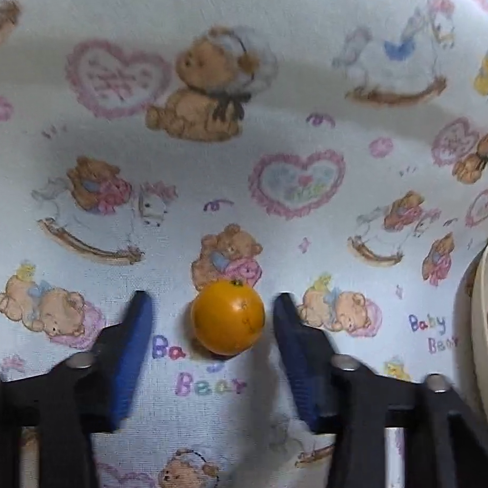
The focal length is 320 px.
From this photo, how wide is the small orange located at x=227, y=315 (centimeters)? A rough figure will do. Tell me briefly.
Somewhere near 3cm.

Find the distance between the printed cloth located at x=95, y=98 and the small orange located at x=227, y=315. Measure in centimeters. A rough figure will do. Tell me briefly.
It's about 8cm.

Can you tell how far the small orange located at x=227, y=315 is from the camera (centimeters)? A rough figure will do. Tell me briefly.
The small orange located at x=227, y=315 sits about 11cm away.

